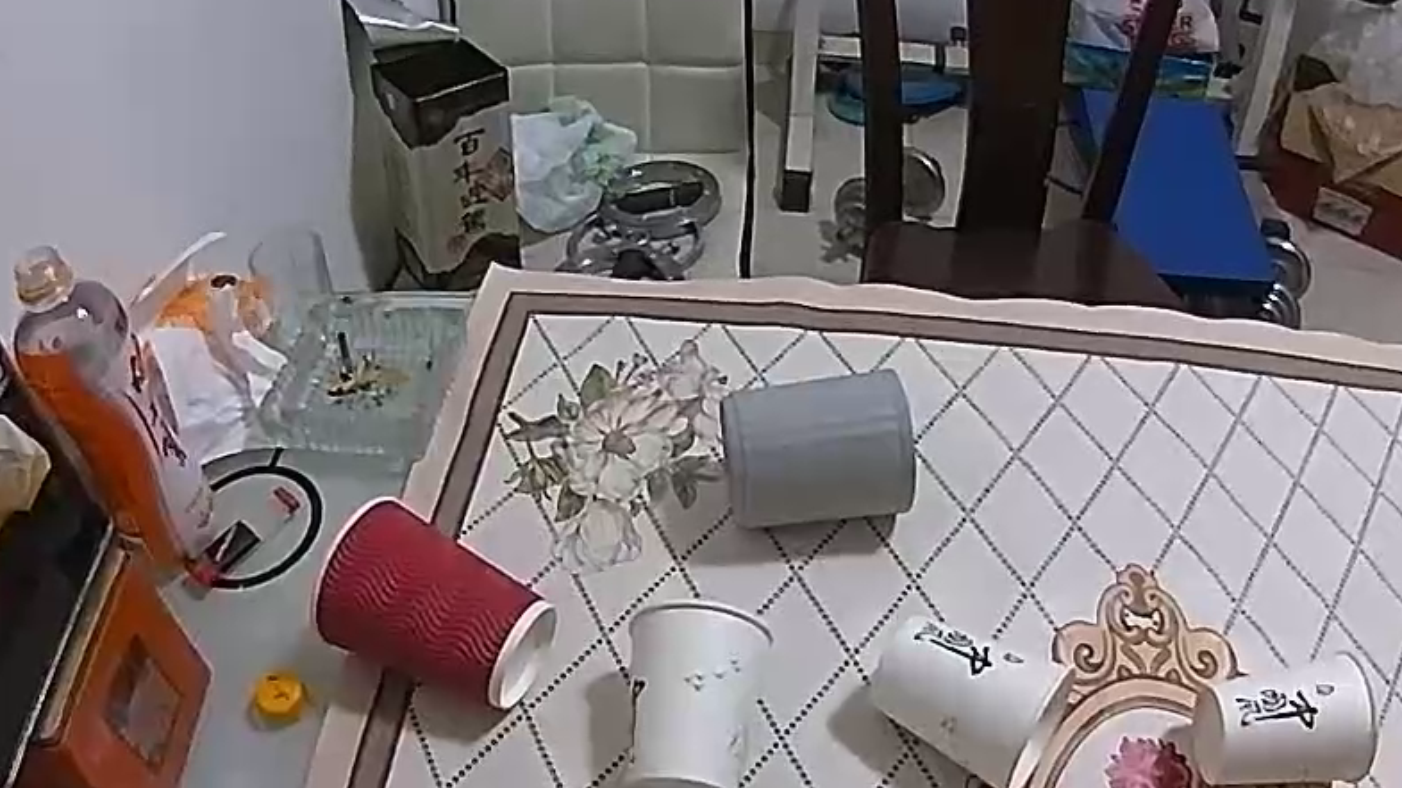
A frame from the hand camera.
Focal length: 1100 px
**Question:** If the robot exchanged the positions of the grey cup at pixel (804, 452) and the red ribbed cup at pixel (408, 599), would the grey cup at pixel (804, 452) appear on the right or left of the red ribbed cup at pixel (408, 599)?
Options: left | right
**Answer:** left

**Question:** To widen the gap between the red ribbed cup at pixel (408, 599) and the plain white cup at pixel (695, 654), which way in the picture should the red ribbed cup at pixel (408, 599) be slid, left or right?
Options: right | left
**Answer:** left

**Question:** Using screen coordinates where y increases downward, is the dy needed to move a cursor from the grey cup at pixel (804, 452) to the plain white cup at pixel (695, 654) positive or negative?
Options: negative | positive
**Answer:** positive

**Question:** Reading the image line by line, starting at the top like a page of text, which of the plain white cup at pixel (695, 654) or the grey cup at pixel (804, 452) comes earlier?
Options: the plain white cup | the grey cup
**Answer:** the grey cup

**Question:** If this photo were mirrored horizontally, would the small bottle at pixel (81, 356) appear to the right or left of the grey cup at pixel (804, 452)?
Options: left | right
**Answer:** right

